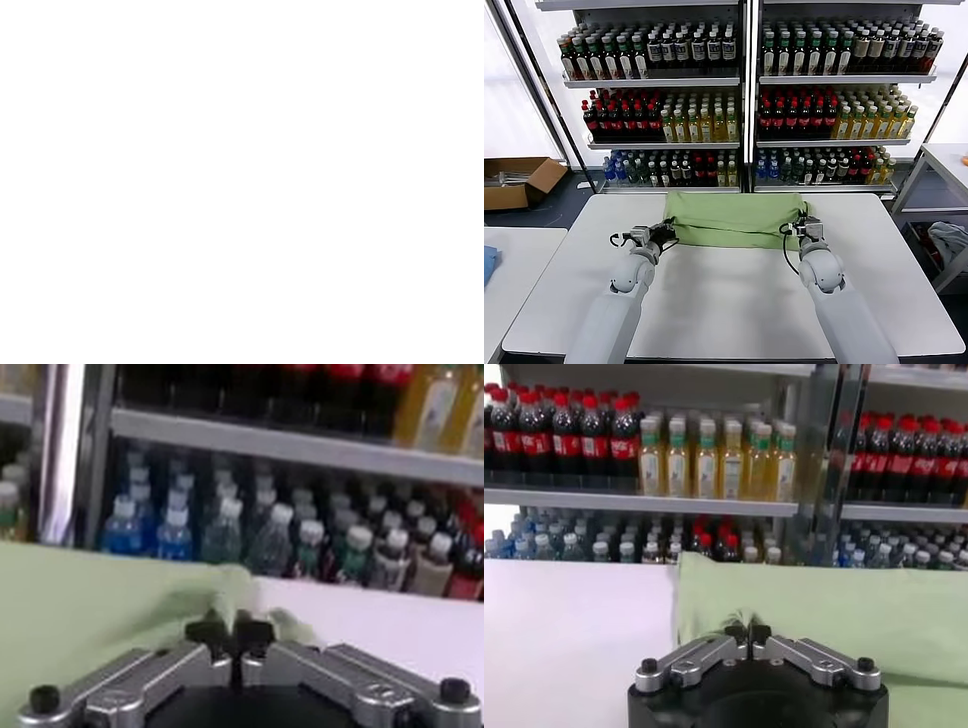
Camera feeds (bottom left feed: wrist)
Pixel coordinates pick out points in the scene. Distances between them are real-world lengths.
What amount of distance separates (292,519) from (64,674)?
75.8cm

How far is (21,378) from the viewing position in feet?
2.771

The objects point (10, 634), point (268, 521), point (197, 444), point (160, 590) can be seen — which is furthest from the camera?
point (268, 521)

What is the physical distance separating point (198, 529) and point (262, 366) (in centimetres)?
28.4

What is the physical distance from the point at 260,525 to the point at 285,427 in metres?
0.167

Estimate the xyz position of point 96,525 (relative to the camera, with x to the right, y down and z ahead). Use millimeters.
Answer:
(-227, -33, 968)

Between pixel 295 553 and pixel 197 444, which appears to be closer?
pixel 197 444

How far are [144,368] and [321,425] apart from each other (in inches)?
10.89

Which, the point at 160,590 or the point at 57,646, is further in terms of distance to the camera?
the point at 160,590

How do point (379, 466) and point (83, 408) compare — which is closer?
point (83, 408)

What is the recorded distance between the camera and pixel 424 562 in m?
1.027

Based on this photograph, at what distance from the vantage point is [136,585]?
378 mm

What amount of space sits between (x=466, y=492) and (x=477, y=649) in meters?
0.845

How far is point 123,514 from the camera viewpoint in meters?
0.954

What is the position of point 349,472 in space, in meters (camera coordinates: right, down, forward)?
(0.208, -0.145, 1.221)

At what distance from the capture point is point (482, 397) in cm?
92.6

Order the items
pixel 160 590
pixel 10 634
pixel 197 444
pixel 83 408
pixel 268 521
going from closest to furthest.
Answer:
pixel 10 634 < pixel 160 590 < pixel 83 408 < pixel 197 444 < pixel 268 521

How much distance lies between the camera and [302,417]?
0.928 meters

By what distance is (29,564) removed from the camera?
14.67 inches

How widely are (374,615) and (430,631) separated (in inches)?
1.41

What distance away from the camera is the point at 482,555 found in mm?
1030

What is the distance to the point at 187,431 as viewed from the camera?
0.881 m

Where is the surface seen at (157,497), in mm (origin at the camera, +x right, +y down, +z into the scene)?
(-145, -84, 1053)
